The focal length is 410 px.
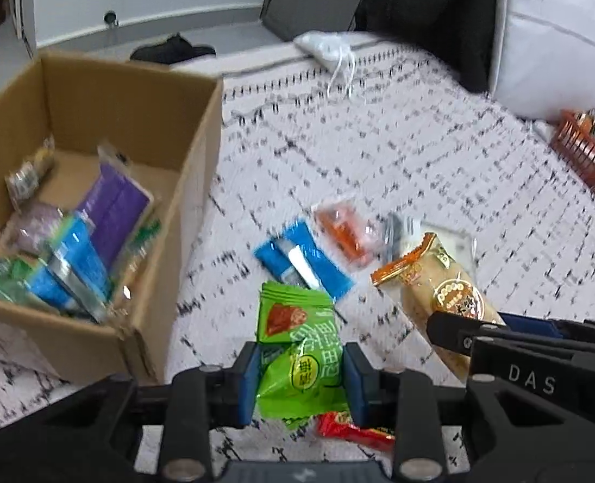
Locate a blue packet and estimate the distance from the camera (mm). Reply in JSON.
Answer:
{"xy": [305, 263], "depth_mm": 281}

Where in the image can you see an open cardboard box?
(194, 198)

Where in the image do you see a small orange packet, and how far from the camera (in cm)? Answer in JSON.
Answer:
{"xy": [343, 231], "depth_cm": 31.0}

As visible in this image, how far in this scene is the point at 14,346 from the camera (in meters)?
0.152

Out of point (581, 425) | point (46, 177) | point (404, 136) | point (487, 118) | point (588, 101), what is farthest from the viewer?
point (588, 101)

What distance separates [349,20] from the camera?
1.212 meters

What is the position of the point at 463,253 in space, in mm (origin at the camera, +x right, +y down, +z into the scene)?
(142, 10, 326)

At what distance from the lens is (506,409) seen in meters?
0.079

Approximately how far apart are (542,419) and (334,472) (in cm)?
4.8

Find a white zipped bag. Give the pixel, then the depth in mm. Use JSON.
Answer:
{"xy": [563, 24], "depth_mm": 463}

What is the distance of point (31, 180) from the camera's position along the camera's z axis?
246 millimetres

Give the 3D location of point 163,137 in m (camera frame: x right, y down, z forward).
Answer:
(-0.103, -0.080, 0.292)

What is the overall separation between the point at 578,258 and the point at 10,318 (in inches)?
20.15

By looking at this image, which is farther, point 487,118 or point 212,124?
point 487,118

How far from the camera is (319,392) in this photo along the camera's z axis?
0.437ft

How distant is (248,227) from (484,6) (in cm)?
47.8

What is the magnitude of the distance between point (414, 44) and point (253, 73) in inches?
12.03

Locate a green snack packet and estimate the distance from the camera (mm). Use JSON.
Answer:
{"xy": [300, 356], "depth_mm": 138}

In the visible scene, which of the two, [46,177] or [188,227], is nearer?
[188,227]

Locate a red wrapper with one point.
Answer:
(354, 432)

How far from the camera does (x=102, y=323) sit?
7.47 inches

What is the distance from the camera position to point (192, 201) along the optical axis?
0.226 metres

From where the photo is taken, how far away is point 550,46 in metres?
0.478
